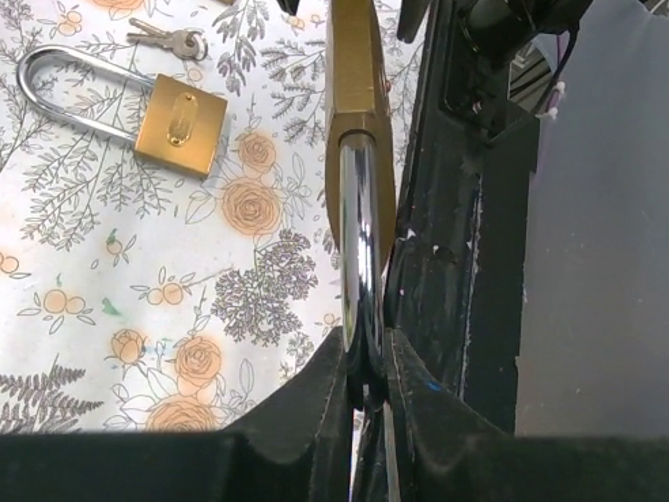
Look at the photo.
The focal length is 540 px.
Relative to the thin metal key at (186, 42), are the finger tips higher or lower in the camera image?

lower

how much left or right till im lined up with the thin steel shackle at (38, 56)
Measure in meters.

left: 0.194

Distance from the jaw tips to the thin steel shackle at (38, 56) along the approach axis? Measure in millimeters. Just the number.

209

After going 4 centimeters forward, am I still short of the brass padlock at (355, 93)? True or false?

false

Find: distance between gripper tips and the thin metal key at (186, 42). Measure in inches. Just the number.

11.8

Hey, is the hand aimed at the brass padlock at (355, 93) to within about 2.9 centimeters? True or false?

false

